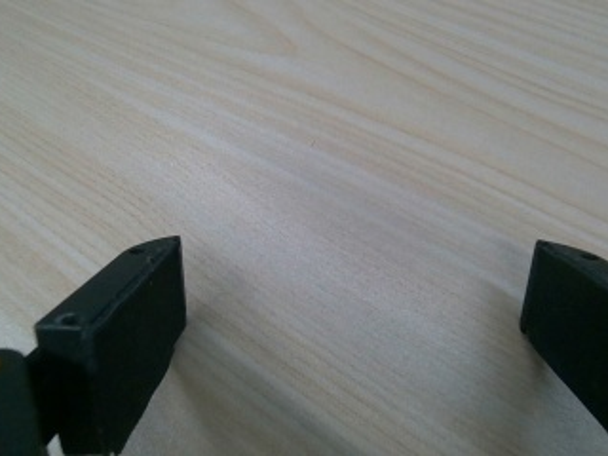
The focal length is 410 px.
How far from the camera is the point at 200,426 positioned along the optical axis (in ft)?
0.307

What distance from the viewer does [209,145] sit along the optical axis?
13.1 centimetres

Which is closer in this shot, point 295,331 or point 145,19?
point 295,331

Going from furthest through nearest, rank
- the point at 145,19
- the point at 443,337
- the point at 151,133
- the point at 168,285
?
the point at 145,19 > the point at 151,133 > the point at 443,337 > the point at 168,285

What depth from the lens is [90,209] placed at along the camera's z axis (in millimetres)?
121

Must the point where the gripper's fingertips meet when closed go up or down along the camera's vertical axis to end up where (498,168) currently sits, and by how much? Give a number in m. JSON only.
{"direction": "up", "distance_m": 0.025}

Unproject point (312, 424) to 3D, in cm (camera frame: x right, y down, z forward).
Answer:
(0.2, 4.4, 9.3)

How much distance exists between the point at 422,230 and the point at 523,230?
2.8 cm

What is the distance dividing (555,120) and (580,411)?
0.291 ft

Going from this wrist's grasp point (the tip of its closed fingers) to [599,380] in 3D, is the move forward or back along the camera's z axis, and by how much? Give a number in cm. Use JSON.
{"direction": "back", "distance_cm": 4.5}

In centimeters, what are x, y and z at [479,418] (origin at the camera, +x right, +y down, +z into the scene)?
(4.0, 4.3, 9.2)

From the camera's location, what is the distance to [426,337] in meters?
0.101

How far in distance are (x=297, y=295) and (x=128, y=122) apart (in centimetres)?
8.2

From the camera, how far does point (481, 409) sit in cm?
9.3

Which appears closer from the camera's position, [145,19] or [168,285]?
[168,285]

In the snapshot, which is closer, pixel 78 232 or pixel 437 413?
pixel 437 413

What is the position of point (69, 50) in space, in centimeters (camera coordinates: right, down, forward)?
(-8.7, -6.6, 15.4)

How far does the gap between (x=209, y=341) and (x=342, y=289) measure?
36 millimetres

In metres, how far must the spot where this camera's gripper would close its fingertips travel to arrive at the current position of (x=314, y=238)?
0.009

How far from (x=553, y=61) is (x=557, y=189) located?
0.056 m

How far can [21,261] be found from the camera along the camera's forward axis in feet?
0.373

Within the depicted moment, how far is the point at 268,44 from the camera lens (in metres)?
0.153

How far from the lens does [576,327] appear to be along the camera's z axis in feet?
0.238

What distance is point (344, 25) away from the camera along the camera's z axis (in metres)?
0.157

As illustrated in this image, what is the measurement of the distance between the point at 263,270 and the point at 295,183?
2.9 cm

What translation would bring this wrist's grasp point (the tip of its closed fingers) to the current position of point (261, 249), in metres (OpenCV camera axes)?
(-0.023, 0.000, 0.001)

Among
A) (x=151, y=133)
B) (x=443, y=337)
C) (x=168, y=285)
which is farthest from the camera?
(x=151, y=133)
